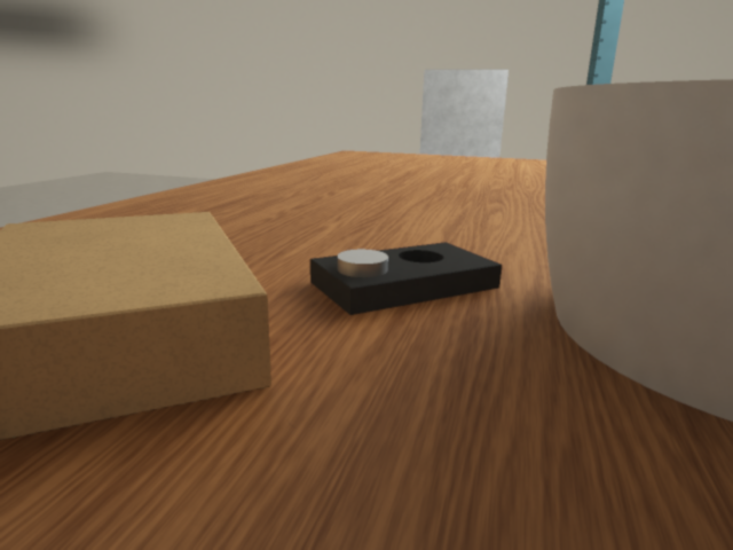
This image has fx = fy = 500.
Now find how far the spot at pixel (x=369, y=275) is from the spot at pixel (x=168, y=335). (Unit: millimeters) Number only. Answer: 125
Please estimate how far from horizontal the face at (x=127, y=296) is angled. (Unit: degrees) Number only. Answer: 0
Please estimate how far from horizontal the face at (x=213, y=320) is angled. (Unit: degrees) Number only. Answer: 90
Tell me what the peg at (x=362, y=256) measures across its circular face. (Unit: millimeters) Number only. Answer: 29
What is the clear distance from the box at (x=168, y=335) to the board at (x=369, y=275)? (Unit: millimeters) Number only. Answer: 51
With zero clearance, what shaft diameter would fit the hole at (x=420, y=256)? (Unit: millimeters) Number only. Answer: 29
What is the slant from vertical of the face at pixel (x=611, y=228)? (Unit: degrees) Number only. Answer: 8
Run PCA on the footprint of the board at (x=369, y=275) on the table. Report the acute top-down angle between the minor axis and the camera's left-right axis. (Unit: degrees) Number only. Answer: 62
